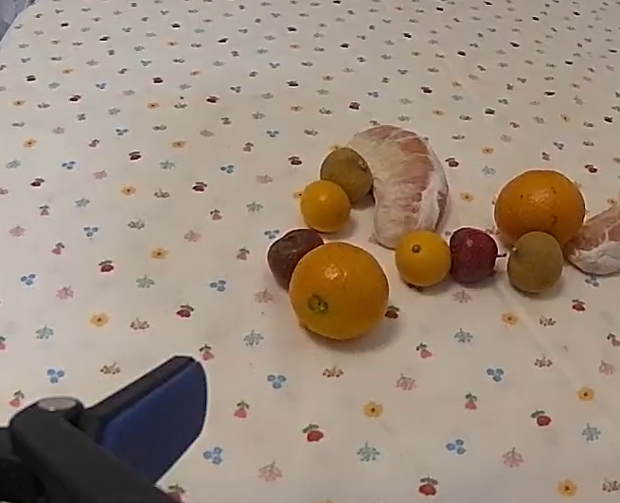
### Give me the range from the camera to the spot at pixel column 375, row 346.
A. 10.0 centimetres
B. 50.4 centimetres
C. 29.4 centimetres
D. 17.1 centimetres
C

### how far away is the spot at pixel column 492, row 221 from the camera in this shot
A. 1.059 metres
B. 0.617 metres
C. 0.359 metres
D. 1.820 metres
C

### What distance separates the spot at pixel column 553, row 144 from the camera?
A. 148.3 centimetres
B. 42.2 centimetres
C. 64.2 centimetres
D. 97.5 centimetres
B

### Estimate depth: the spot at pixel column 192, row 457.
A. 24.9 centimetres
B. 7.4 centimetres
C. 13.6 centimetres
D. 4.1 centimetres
A

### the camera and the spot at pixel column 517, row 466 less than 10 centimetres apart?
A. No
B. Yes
A

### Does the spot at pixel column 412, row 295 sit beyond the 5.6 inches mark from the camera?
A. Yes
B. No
A

